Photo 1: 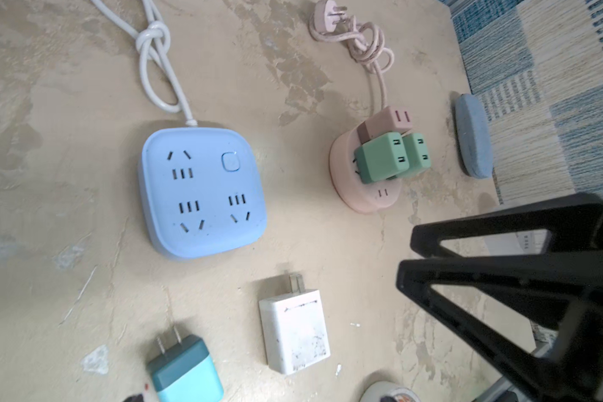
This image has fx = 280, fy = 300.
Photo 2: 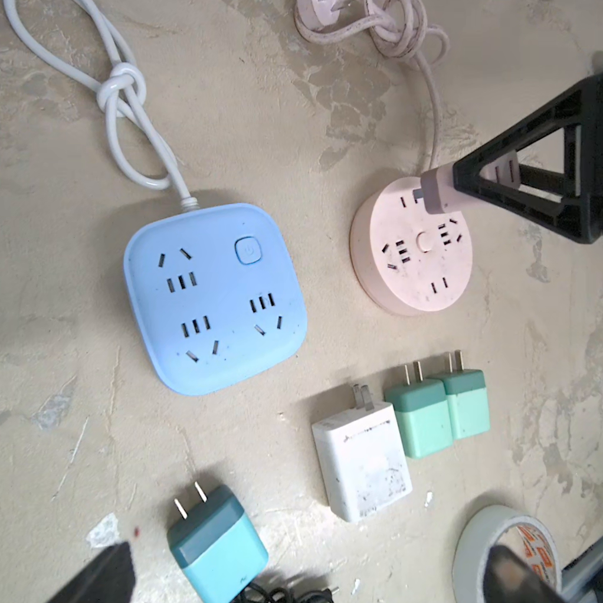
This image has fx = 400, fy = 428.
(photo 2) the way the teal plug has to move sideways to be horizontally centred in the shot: left.
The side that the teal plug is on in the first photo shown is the left.
